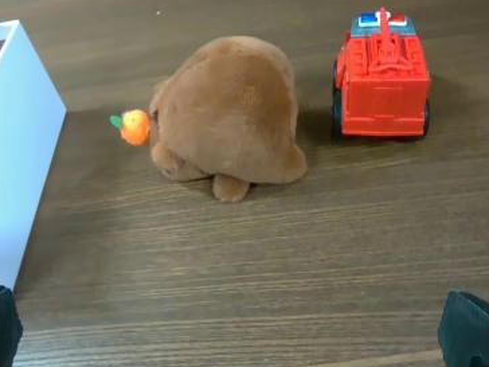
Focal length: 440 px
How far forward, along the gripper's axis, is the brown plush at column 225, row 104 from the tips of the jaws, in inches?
6.5 in
